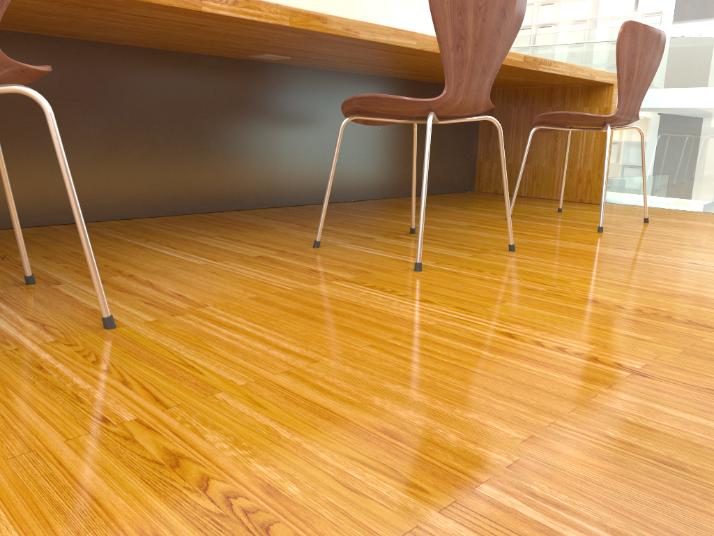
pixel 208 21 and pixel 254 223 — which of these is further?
pixel 254 223

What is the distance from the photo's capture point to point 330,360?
0.86 m

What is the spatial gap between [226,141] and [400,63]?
0.70 m

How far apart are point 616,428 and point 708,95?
8.42 feet

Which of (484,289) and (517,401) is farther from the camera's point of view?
(484,289)

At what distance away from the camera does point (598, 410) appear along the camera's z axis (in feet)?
2.40

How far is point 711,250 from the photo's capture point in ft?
5.97

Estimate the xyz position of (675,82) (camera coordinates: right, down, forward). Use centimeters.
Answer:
(144, -84, 279)

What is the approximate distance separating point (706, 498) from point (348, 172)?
2316mm

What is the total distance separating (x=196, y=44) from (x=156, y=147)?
0.39 metres

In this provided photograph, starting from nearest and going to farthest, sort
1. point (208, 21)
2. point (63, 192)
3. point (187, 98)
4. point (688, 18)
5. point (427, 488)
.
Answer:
point (427, 488) → point (208, 21) → point (63, 192) → point (187, 98) → point (688, 18)

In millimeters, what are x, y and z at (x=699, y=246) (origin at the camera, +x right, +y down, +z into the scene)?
(1051, -67, 1897)

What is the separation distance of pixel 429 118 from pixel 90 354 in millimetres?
910

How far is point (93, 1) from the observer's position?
1277 mm

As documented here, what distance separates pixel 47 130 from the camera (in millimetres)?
1849

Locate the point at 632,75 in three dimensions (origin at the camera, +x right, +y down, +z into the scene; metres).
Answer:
(0.94, -0.65, 2.11)

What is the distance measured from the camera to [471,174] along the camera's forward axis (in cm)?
342

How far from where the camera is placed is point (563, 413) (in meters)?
0.72

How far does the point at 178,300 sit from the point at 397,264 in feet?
1.84

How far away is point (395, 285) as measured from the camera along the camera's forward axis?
129 cm

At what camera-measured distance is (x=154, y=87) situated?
6.76ft

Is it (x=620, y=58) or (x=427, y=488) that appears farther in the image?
(x=620, y=58)

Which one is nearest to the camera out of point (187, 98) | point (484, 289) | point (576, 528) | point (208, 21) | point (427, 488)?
point (576, 528)
